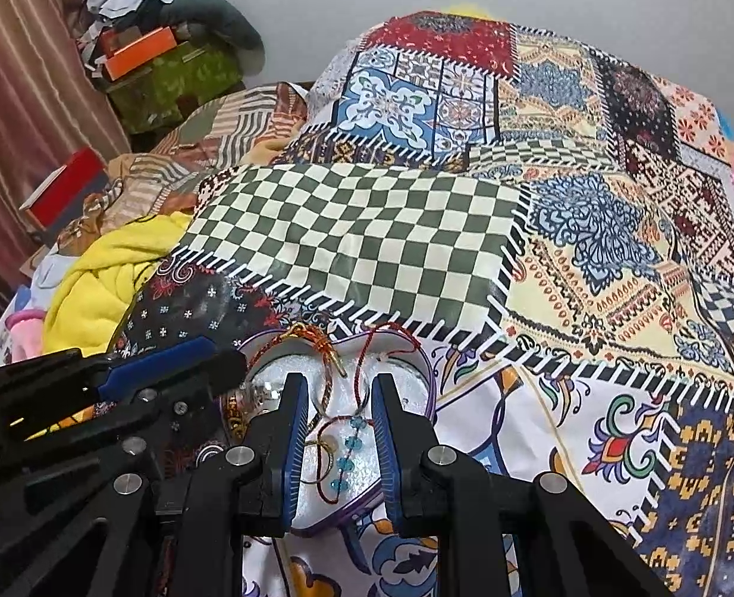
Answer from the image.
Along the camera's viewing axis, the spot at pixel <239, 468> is 0.07 meters out.
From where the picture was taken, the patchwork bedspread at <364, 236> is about 0.23 meters away.
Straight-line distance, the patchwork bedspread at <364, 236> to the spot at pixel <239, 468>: 0.18 meters.
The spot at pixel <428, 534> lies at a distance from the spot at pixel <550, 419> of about 0.11 meters.
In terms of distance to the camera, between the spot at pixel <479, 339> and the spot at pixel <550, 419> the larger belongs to the spot at pixel <479, 339>.
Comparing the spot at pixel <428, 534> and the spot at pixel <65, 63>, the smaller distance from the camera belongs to the spot at pixel <428, 534>.
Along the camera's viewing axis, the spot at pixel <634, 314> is 0.17 meters out.
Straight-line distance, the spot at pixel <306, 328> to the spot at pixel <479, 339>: 0.09 meters.
